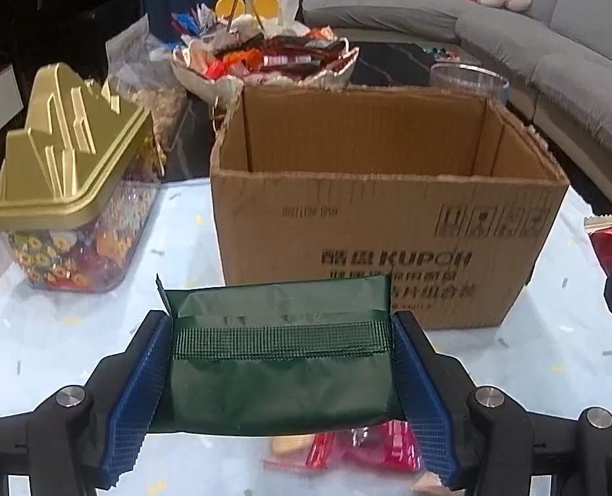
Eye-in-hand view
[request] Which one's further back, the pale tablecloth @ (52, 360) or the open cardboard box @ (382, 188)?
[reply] the pale tablecloth
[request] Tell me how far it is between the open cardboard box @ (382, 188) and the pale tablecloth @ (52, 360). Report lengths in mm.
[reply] 294 mm
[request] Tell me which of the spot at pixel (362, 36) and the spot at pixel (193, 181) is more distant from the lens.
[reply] the spot at pixel (362, 36)
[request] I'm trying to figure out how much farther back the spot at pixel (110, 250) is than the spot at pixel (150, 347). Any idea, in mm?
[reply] 247 mm
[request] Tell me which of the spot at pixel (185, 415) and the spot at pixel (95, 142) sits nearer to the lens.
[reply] the spot at pixel (185, 415)
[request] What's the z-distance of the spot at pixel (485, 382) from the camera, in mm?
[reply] 285 mm
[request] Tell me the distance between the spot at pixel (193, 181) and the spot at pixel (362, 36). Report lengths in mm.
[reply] 1641 mm
